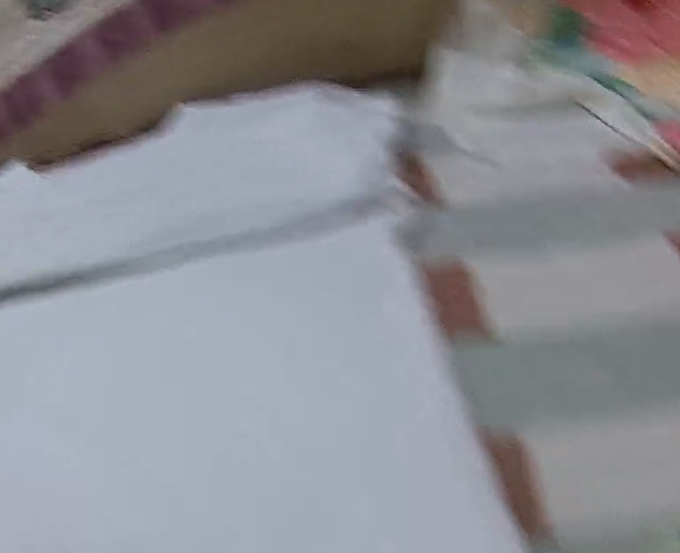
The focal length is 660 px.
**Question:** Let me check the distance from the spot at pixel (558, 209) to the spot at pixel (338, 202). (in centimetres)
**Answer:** ~14.7 cm.

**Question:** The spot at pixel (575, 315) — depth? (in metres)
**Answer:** ~0.350 m.

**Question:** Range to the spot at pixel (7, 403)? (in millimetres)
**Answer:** ~362 mm.

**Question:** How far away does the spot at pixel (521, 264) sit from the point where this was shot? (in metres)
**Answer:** ~0.392 m.

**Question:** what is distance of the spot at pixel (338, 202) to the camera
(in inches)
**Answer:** ~17.5 in.

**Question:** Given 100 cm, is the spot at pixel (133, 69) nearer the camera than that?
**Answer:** Yes.

